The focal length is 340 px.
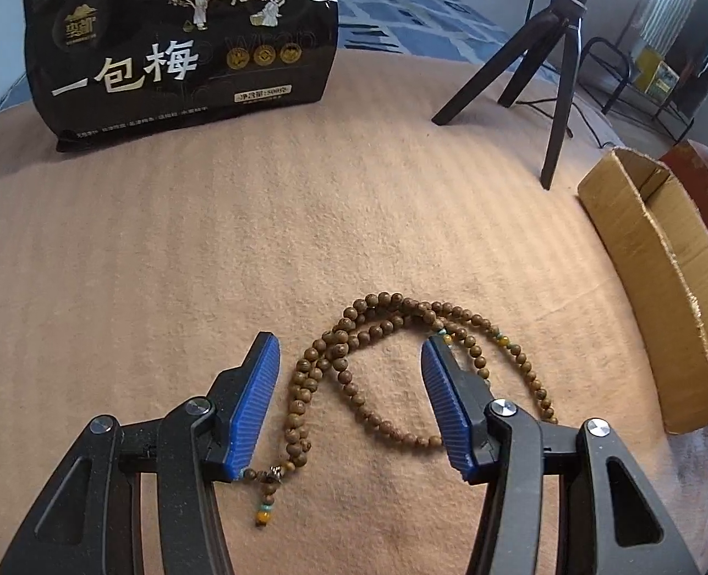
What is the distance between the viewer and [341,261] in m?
0.190

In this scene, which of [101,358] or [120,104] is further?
[120,104]

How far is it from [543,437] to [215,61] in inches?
10.65

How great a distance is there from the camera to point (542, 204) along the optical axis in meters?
0.256

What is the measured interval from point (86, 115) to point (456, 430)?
28.1 cm

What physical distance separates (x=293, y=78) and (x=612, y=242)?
30.6cm

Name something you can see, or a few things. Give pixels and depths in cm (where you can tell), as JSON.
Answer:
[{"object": "wooden bead necklace", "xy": [345, 376]}, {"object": "tan blanket", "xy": [180, 266], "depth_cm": 16.8}]

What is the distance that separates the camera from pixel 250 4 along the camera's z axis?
0.543 feet

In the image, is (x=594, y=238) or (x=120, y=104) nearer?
(x=120, y=104)

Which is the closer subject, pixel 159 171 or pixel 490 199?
pixel 159 171

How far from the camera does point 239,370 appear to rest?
0.316 feet

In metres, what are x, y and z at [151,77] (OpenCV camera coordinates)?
(-0.141, -0.141, 0.169)

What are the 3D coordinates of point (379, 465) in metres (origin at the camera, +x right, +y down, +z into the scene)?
(0.012, 0.084, 0.144)

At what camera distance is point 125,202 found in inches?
6.99

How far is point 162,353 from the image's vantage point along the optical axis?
146 mm

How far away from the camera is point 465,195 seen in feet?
0.780

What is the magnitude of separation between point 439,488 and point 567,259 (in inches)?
7.69

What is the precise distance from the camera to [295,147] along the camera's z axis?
22.7 cm
